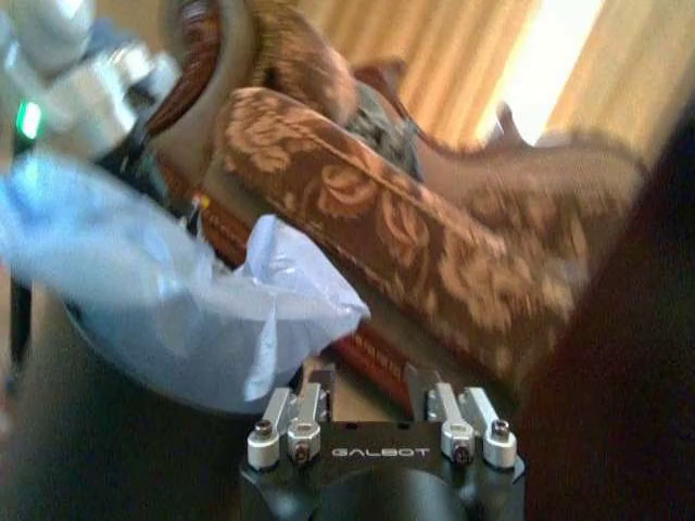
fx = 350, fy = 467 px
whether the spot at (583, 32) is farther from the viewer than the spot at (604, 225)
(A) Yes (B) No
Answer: A
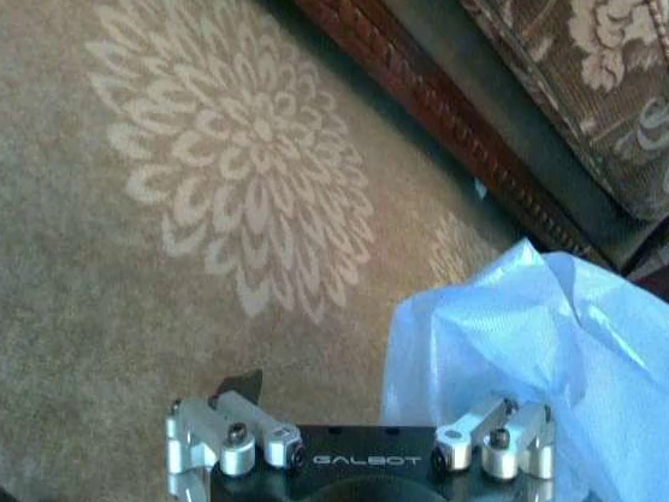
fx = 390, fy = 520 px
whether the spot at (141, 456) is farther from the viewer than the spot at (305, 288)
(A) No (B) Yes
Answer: A
